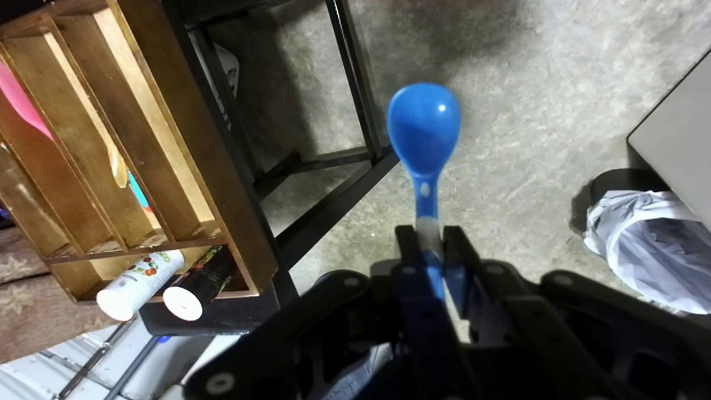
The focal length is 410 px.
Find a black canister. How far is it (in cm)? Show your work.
Pixel: (203, 283)
Opposite edges: (189, 269), (215, 297)
Apparent size = sqrt((215 - 189)**2 + (297 - 269)**2) = 38 px
Real size ~ 3.8 cm
Distance = focal length * real size / apparent size = 410 * 3.8 / 38 = 41.0 cm
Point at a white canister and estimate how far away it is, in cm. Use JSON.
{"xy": [141, 283], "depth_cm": 45.0}
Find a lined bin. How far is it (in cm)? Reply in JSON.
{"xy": [645, 250], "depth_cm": 84.2}
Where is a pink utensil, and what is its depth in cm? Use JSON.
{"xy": [23, 102], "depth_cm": 41.6}
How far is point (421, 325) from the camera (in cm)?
9.3
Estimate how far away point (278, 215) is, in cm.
132.3
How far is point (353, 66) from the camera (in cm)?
78.9
